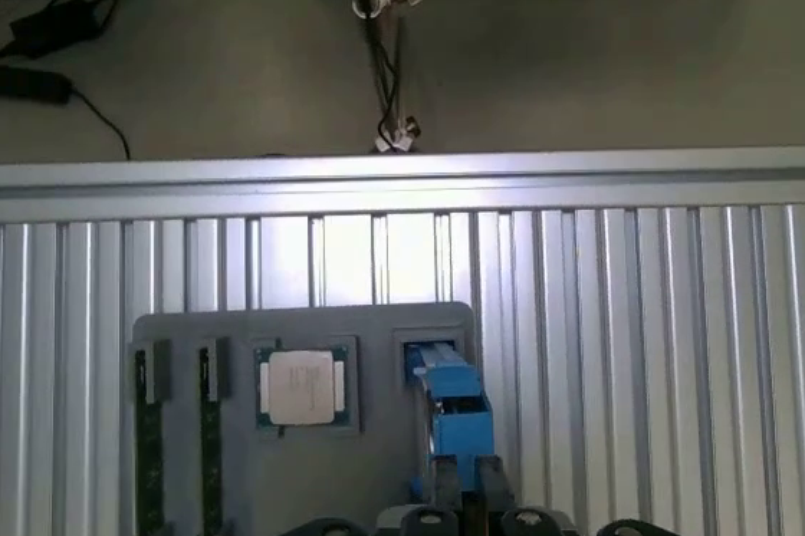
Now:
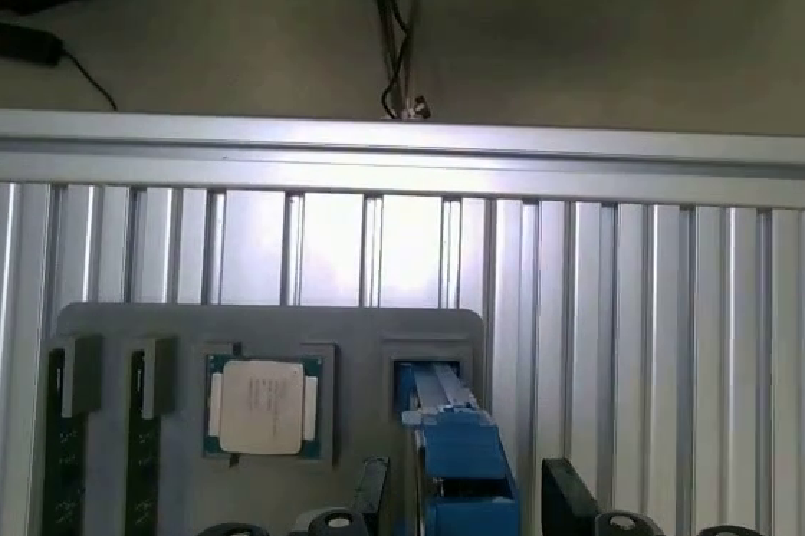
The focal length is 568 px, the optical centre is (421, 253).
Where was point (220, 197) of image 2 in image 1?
[255, 223]
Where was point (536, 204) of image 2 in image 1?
[510, 214]
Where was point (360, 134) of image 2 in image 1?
[365, 166]
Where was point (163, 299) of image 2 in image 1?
[215, 308]
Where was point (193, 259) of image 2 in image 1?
[237, 274]
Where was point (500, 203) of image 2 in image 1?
[481, 215]
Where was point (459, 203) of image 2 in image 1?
[448, 217]
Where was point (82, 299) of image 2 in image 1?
[150, 311]
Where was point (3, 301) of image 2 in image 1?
[87, 316]
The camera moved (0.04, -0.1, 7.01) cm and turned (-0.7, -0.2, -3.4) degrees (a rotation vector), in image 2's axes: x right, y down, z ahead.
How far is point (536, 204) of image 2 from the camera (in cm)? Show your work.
Match in image 1: (510, 214)
Lens distortion: small
Without the rotation = (510, 214) rotated by (0.7, 0.2, 3.4) degrees = (514, 212)
Parallax in x = 514 - 536 = -22 px
Pixels from centre = 514 - 421 = 93 px
Depth = (focal length × move right - pixels from centre × move ahead) / parallax = (568 × 0.04 - 93 × 7.01) / (-22) = (22.72 - 651.93) / (-22) = -629.21 / (-22) = 28.6 cm
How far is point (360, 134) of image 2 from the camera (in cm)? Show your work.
Match in image 1: (365, 166)
Lens distortion: small
Without the rotation = (365, 166) rotated by (0.7, 0.2, 3.4) degrees = (372, 156)
Parallax in y = 156 - 134 = 22 px
Pixels from centre = 156 - 253 = -97 px
Depth = (focal length × move down - pixels from centre × move ahead) / parallax = (568 × (-0.1) - (-97) × 7.01) / 22 = (-56.8 - (-679.97)) / 22 = 623.17 / 22 = 28.3 cm
